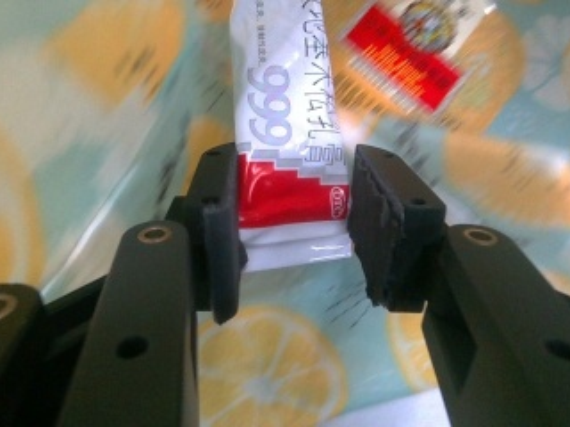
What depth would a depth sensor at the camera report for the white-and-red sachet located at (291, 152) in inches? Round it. 4 in
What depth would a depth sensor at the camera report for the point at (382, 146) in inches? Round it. 5 in
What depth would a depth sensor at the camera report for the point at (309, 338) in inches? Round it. 5 in
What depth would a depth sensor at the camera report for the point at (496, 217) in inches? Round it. 6 in
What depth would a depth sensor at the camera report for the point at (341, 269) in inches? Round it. 5 in
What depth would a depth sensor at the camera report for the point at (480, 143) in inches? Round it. 6 in
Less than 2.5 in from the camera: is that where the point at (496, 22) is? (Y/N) N
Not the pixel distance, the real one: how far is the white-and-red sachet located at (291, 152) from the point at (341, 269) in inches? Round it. 2 in
